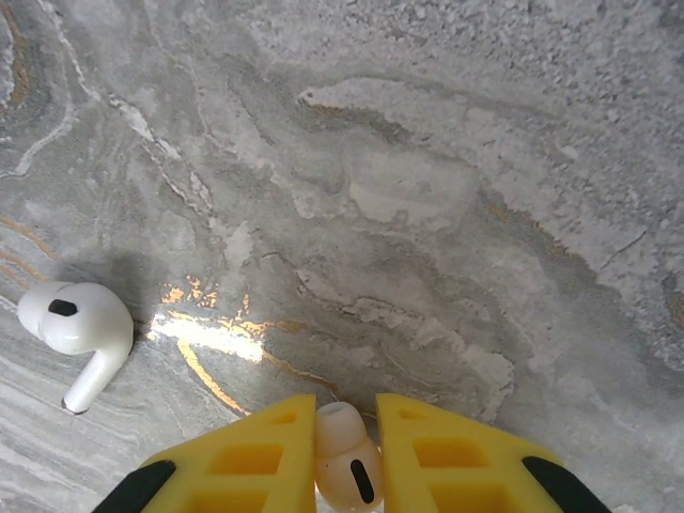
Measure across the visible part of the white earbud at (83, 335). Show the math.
Actual size ≈ 2.5 cm
Edge pixels: (57, 282), (107, 382)
Apparent size = sqrt((107 - 57)^2 + (382 - 282)^2) = 112 px
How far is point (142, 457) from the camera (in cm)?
10.6
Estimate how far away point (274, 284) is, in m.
0.090
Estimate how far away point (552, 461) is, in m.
0.063
